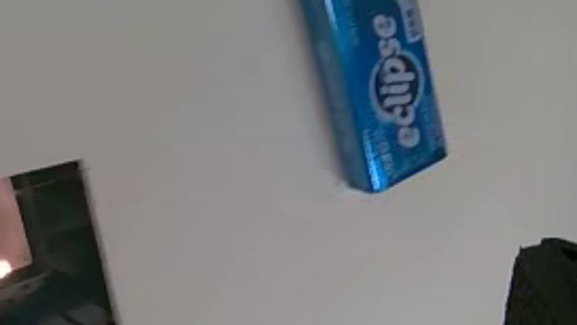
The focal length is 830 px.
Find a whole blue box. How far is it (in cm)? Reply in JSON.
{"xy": [361, 13], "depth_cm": 28.0}
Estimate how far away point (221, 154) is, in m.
0.284
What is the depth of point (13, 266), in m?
0.253
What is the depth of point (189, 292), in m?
0.287
